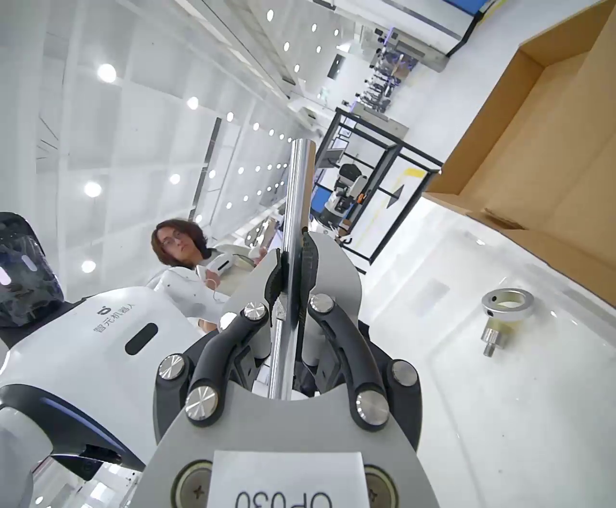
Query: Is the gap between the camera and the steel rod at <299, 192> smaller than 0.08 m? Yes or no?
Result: No.
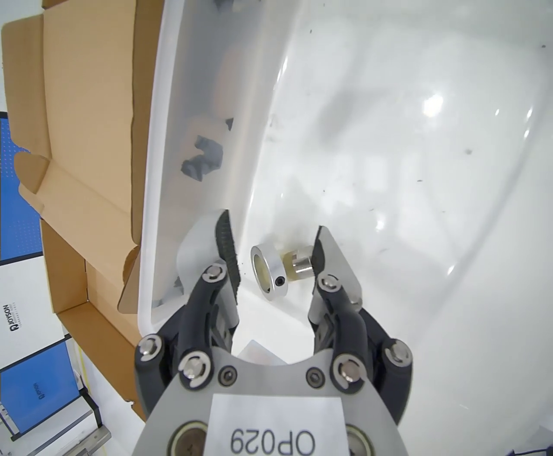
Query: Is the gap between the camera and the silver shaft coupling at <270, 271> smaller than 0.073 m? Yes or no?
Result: No.
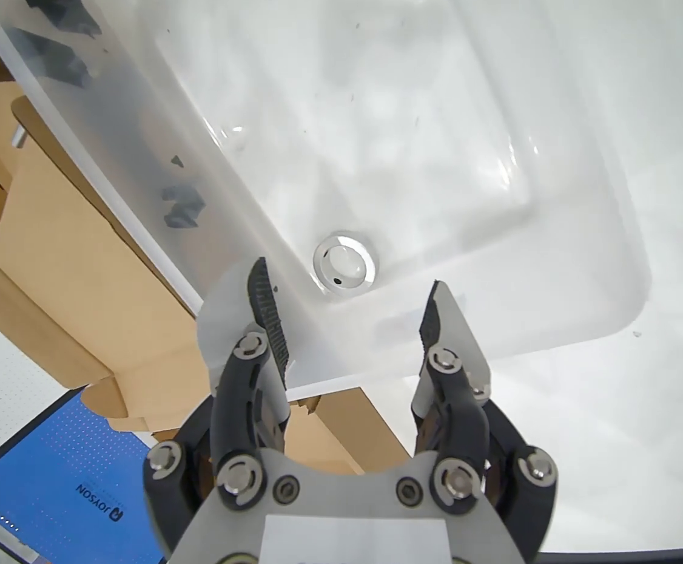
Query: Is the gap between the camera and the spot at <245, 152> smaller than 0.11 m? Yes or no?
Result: No.
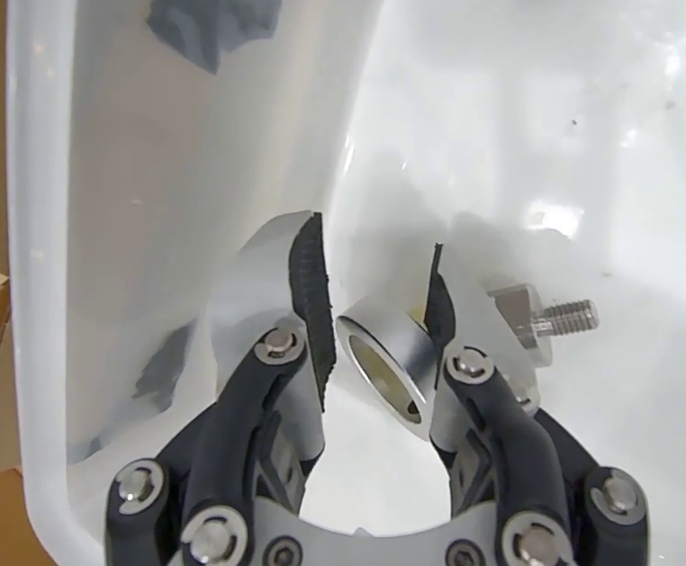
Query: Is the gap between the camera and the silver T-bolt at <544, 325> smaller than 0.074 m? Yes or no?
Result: No.
